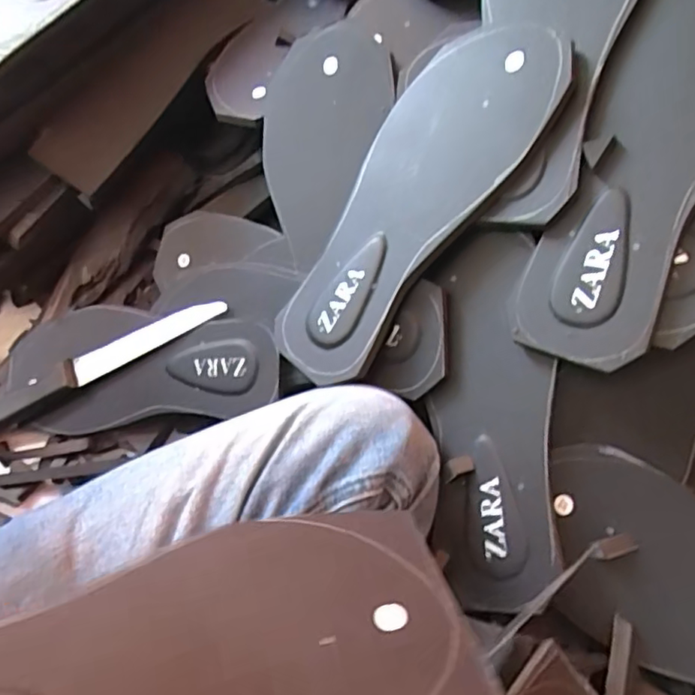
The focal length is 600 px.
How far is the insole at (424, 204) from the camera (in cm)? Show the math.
Opposite edges: (540, 25), (287, 361)
Real span ≈ 27.1 cm
Apparent span = sqrt((540 - 287)^2 + (361 - 25)^2) = 421 px
Distance from the camera = focal length * real span / apparent span = 600 * 27.1 / 421 = 38.6 cm
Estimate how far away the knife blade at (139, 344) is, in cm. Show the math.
Opposite edges: (73, 374), (222, 301)
Real span ≈ 12.9 cm
Apparent span = sqrt((222 - 73)^2 + (374 - 301)^2) = 166 px
Distance from the camera = focal length * real span / apparent span = 600 * 12.9 / 166 = 46.6 cm
